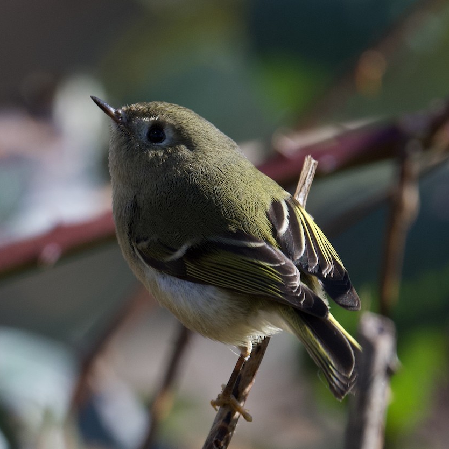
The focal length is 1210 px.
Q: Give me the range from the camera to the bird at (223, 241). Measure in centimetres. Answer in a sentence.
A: The camera is separated from the bird at (223, 241) by 29.7cm.
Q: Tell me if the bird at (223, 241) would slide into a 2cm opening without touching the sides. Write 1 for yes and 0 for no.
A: 0
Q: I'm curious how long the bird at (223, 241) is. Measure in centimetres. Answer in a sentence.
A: Judging from the image, the bird at (223, 241) is about 9.6cm long.
